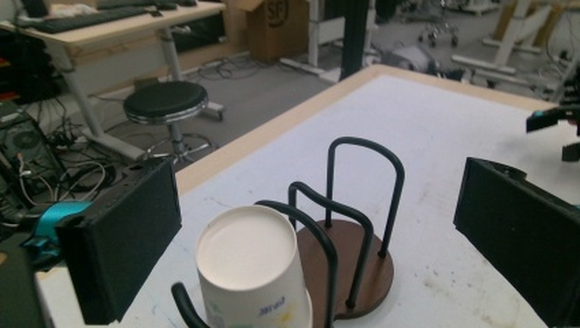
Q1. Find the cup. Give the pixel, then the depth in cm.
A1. (251, 269), 14.6cm

